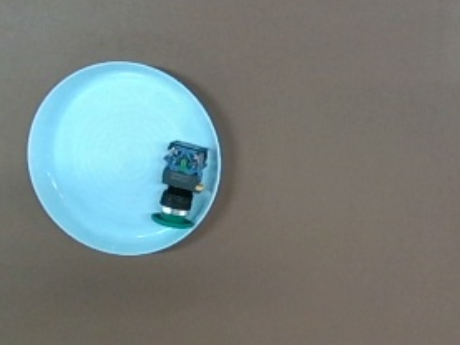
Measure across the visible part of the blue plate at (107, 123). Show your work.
True span ≈ 18.4 cm
Edges: (124, 62), (124, 254)
Span in pixels = 254 - 62 = 192 px
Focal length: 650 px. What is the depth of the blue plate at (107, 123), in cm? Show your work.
Distance from the camera = focal length × true span / span in pixels = 650 × 18.4 / 192 = 62.3 cm
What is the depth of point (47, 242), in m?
0.640
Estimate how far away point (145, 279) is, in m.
0.642
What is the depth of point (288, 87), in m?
0.604
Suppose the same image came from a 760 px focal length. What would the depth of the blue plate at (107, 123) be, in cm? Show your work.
Distance from the camera = focal length × true span / span in pixels = 760 × 18.4 / 192 = 72.8 cm
